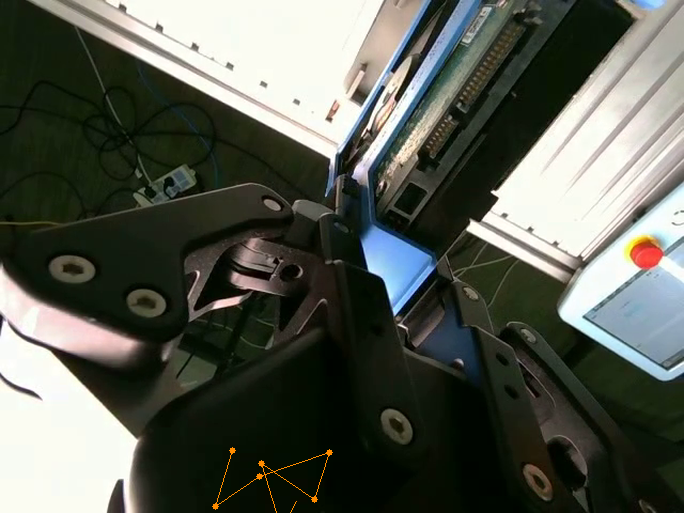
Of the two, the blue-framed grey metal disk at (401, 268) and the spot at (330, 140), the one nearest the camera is the blue-framed grey metal disk at (401, 268).
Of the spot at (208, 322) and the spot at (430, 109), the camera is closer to the spot at (430, 109).
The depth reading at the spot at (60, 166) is 140.6 centimeters.
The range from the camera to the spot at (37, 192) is 145.3 centimeters.
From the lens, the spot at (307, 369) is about 7.8 centimeters away.
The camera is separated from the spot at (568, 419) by 10.5 centimeters.
